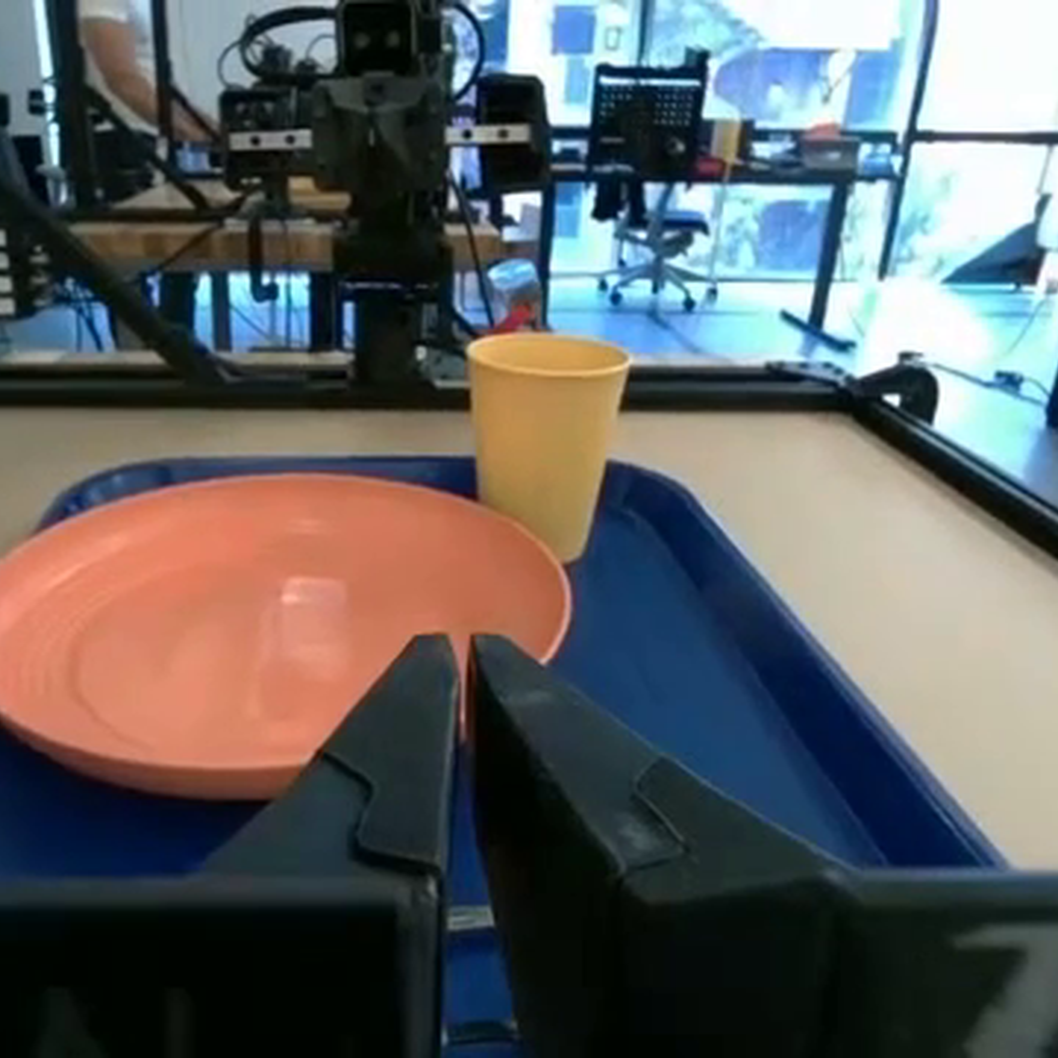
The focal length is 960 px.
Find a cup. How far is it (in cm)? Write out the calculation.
Pixel: (548, 377)
Endpoints: (474, 425), (606, 456)
Apparent size = √((606 − 474)² + (456 − 425)²) = 136 px
Real size ≈ 6.9 cm
Distance from the camera = focal length × real size / apparent size = 960 × 6.9 / 136 = 48.7 cm
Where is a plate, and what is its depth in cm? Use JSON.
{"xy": [180, 633], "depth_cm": 43.8}
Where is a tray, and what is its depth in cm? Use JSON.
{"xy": [692, 650], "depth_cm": 44.2}
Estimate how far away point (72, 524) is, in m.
0.455
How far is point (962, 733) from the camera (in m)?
0.392
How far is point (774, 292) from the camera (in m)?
4.678
